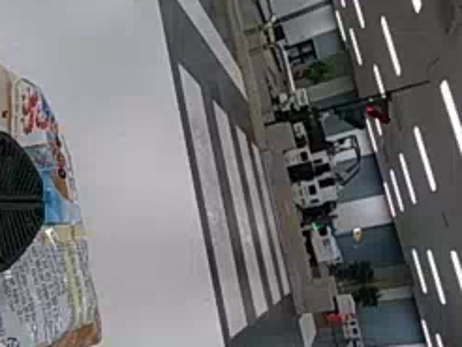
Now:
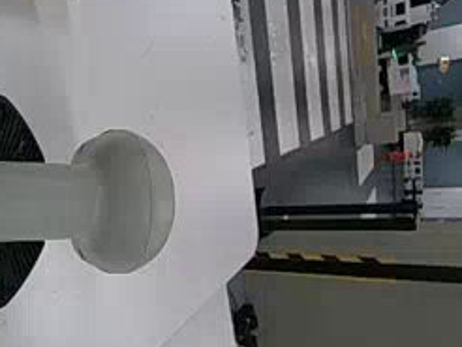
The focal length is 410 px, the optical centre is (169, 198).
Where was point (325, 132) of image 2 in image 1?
[268, 306]
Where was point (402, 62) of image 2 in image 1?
[323, 234]
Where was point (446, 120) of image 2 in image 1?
[368, 282]
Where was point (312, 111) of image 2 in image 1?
[254, 287]
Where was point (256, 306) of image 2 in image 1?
out of view
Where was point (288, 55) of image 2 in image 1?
[227, 238]
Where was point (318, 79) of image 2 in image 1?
[255, 256]
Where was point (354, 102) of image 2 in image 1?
[288, 273]
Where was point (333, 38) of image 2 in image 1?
[262, 217]
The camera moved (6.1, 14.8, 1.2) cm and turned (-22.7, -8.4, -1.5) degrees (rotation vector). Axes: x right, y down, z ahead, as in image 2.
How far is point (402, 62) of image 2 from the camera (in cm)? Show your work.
In image 1: (323, 234)
Lens distortion: small
Without the rotation = (323, 234) rotated by (22.7, 8.4, 1.5) degrees = (407, 69)
Disparity in y = 69 - 62 = 7 px, too small to triangulate
Estimated depth ≈ 794.8 cm
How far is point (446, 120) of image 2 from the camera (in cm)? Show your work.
In image 1: (368, 282)
Lens distortion: small
Without the rotation = (368, 282) rotated by (22.7, 8.4, 1.5) degrees = (447, 124)
Disparity in y = 124 - 120 = 4 px, too small to triangulate
Estimated depth ≈ 1229.2 cm
